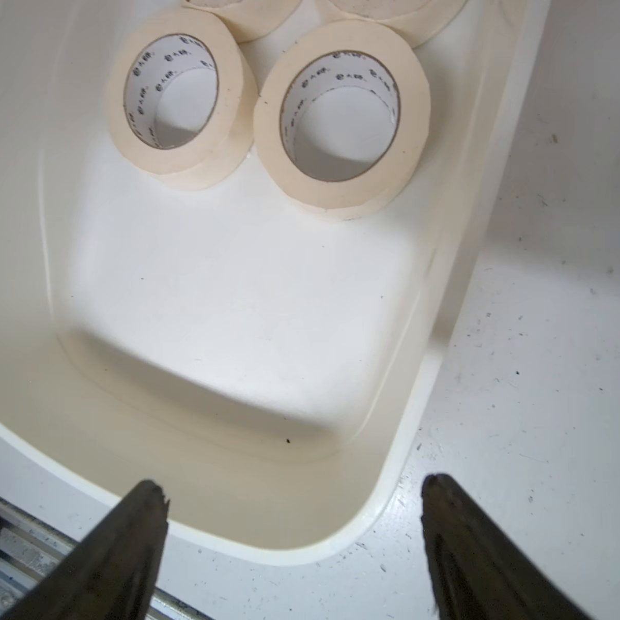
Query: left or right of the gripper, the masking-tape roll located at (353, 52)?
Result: Right, no doubt.
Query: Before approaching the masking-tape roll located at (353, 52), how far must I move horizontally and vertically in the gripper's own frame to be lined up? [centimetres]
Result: The gripper should go 4 cm to the right and 12 cm up.
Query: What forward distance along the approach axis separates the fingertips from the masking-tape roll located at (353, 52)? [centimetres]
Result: 21 cm more.
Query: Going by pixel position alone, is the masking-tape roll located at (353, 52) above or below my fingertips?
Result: The masking-tape roll located at (353, 52) appears above the fingertips in the photo.
